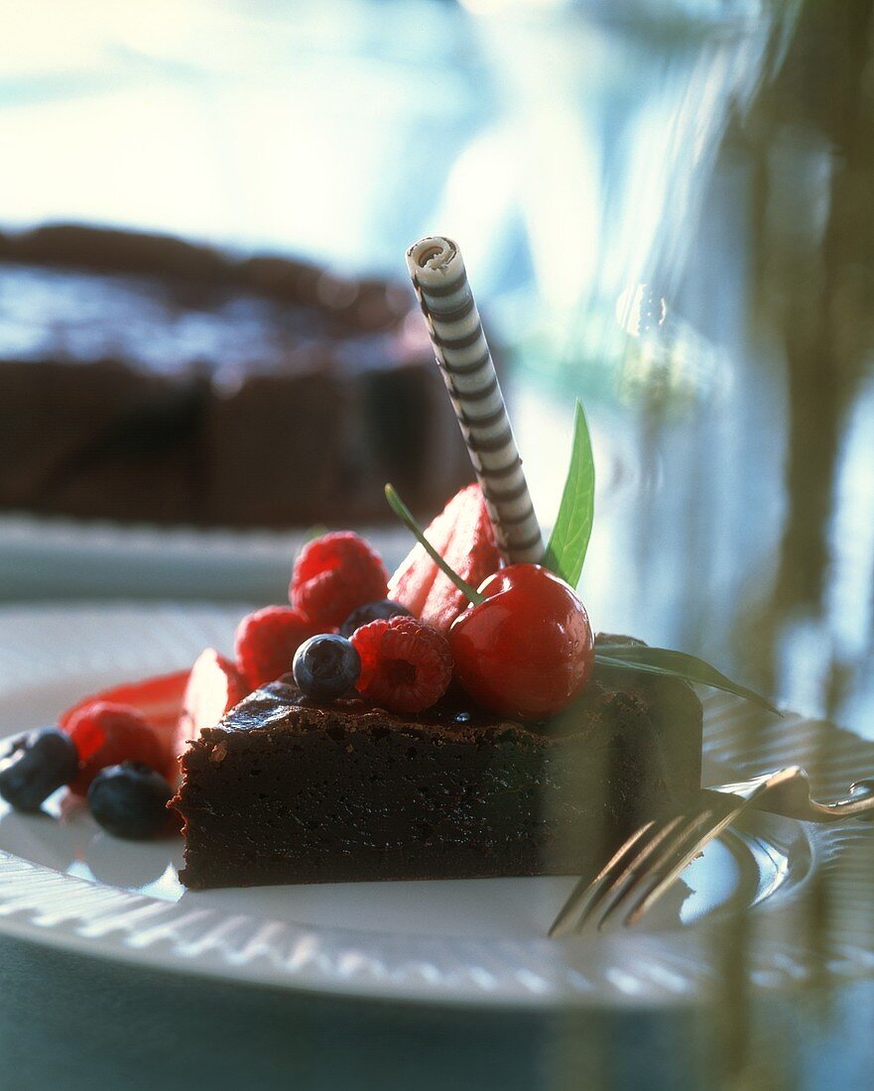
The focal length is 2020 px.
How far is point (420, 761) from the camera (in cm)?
33.6
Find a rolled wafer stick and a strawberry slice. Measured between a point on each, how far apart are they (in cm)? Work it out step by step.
Rolled wafer stick: at (476, 393), depth ≈ 33.0 cm
Strawberry slice: at (459, 554), depth ≈ 36.1 cm
Gap across the image ≈ 2.7 cm
Depth gap = 36.1 − 33.0 = 3.1 cm
Distance = √(gap across the image² + depth gap²) = √(2.7² + 3.1²) = 4.1 cm
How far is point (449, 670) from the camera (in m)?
0.33
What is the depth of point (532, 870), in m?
0.34
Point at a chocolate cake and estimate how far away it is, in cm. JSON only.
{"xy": [432, 786], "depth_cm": 33.7}
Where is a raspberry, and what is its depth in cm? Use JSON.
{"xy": [403, 664], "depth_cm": 33.2}
